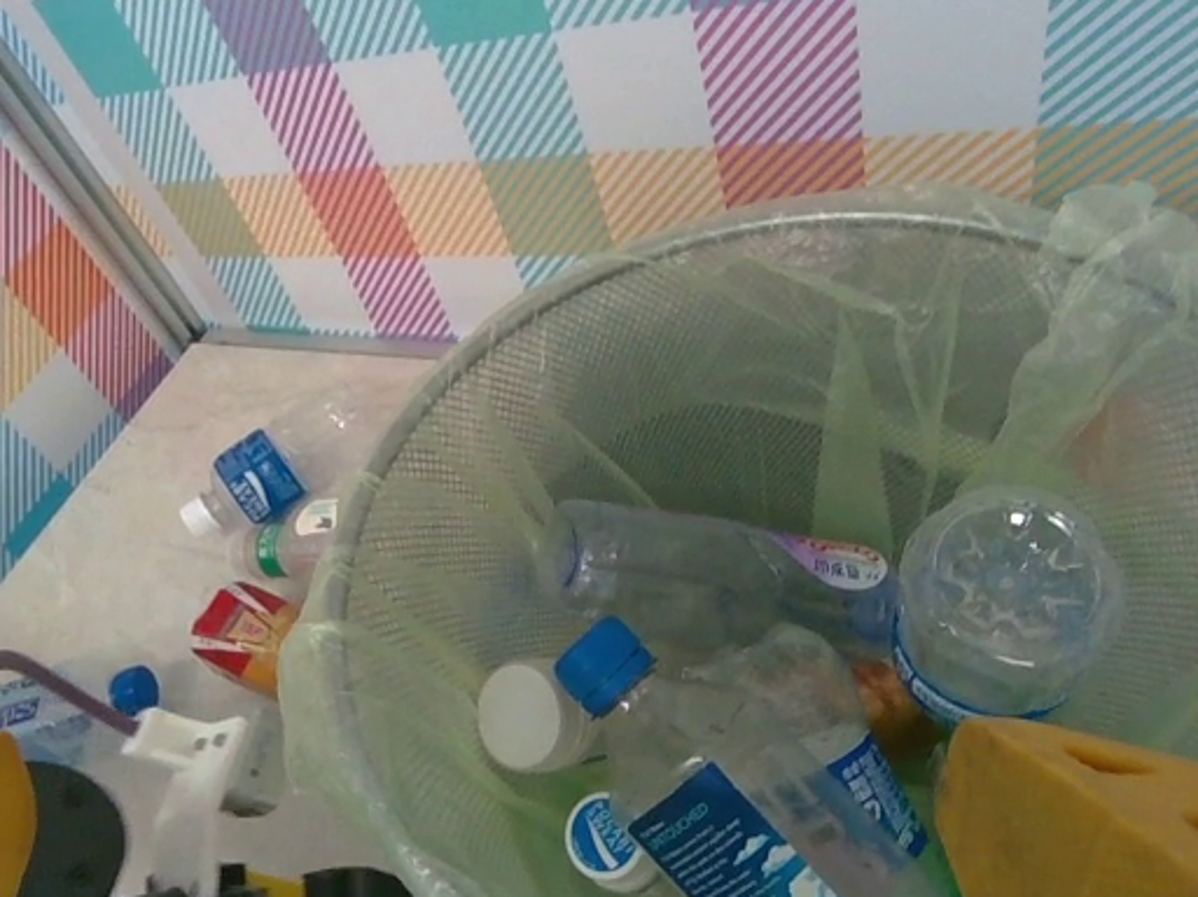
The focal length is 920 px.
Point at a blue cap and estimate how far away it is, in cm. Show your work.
Pixel: (606, 662)
Endpoints: (572, 696), (634, 633)
Apparent span = √((634 − 572)² + (696 − 633)²) = 88 px
Physical span ≈ 3.0 cm
Depth = focal length × physical span ÷ apparent span = 920 × 3.0 ÷ 88 = 31.4 cm
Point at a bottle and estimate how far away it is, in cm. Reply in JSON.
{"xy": [746, 823], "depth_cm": 27.1}
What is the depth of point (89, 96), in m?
0.789
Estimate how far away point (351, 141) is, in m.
0.702
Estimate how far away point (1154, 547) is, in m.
0.277
